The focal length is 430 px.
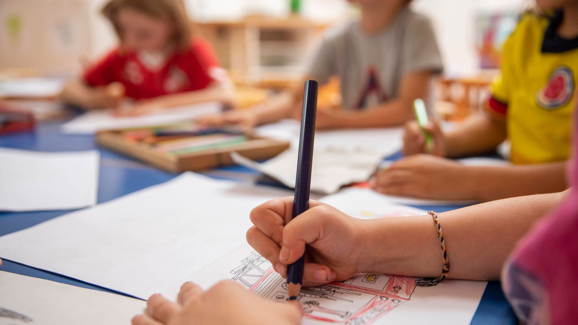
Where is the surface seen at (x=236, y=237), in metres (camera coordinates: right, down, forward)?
(-0.05, 0.08, 0.45)

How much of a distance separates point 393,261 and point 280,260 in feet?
0.33

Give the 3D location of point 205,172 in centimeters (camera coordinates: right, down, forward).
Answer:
(-14, 2, 71)

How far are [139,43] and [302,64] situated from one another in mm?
1982

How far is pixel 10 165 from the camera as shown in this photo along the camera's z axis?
28.7 inches

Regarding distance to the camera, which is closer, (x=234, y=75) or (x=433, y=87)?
(x=433, y=87)

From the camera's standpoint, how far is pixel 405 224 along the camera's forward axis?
1.21ft

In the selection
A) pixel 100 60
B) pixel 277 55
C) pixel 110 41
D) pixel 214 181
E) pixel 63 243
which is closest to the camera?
pixel 63 243

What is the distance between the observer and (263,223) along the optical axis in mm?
354

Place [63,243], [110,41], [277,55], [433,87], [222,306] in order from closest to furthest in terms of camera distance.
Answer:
[222,306] < [63,243] < [433,87] < [110,41] < [277,55]

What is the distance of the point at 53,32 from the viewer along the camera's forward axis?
2.28 metres

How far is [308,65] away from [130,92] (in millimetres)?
693

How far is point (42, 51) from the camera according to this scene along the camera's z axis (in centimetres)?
230

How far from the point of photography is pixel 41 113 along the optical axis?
1231 mm

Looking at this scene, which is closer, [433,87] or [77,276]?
[77,276]

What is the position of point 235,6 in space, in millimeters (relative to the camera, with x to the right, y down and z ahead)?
(-405, -1193, 3287)

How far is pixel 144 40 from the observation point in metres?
1.44

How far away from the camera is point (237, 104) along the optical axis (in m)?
1.47

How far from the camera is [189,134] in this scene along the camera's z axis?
871 mm

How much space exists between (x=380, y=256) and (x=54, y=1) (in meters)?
2.45

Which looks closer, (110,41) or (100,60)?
(100,60)

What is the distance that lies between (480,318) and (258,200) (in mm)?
317

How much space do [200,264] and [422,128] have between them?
0.50 meters
